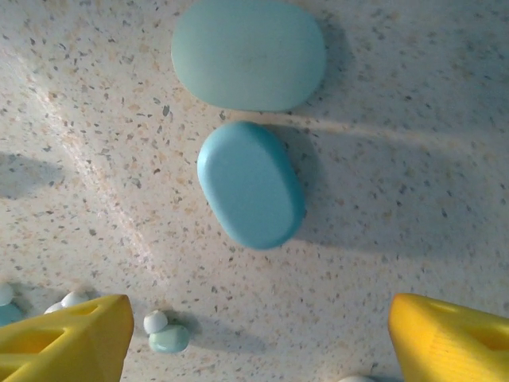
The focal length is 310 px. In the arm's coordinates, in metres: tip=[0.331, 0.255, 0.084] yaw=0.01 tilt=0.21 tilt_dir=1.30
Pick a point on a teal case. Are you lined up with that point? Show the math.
Teal case: pixel (250, 183)
Spot straight below the gripper: (253, 247)
Error right in the picture: about -0.001 m
Error up in the picture: about 0.029 m
Picture right, in the arm's axes = (cos(yaw), sin(yaw)) = (cos(0.01), sin(0.01)) = (1.000, 0.010)
Picture up, in the arm's axes = (-sin(yaw), cos(yaw)) = (-0.010, 1.000)
Move = error right * picture right + error up * picture up = -0.001 * (1.000, 0.010) + 0.029 * (-0.010, 1.000) = (-0.001, 0.029) m
Target = tip + move = (0.331, 0.255) + (-0.001, 0.029) = (0.330, 0.284) m
Distance to move = sqrt((-0.001)^2 + 0.029^2) = 0.029 m
Lined up (within 0.02 m)? 0.029 >= 0.02, so no
